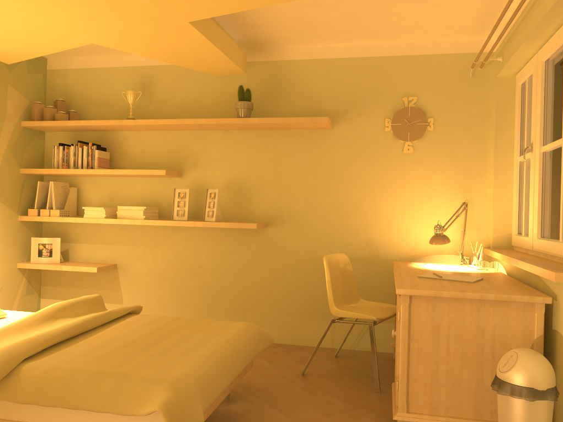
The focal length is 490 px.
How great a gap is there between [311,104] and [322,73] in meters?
0.26

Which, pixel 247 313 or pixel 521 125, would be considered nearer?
pixel 521 125

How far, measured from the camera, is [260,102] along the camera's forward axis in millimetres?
4012

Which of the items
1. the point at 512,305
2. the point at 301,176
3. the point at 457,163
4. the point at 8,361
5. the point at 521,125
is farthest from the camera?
the point at 301,176

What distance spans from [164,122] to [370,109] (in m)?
1.63

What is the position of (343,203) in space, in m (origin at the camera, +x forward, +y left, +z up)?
(3.86, -0.49, 0.06)

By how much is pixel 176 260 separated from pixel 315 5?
7.54ft

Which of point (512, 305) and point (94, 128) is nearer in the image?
point (512, 305)

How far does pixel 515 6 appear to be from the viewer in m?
3.07

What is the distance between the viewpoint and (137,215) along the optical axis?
3.94 m

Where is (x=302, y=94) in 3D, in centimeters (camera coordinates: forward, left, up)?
(394, -17, 94)

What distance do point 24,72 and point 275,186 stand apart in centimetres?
235

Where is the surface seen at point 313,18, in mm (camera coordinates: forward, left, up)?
(3356, -218, 1321)

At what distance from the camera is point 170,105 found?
13.7 ft

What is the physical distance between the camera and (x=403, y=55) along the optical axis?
3.77 m

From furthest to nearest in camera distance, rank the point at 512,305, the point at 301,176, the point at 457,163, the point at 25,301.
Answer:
the point at 25,301
the point at 301,176
the point at 457,163
the point at 512,305

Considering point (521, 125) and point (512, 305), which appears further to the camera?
point (521, 125)

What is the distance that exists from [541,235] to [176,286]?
278cm

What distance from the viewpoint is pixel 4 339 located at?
7.61ft

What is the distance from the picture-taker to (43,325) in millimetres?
2591

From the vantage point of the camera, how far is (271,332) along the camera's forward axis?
398 centimetres

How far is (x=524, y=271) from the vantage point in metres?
2.74

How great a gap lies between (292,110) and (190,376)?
2.55 meters
